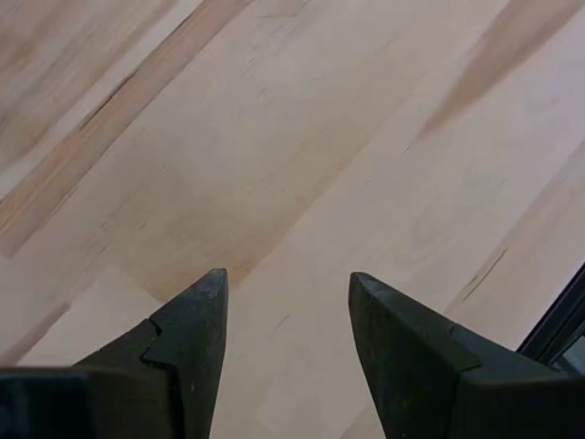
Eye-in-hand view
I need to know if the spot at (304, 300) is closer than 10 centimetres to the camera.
no
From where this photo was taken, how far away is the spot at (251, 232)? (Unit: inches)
6.4 inches
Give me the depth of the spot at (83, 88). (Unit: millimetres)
138 millimetres
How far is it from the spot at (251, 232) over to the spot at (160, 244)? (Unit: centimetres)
3.7 centimetres
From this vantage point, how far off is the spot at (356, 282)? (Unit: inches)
4.1 inches
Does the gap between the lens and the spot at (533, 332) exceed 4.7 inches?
yes
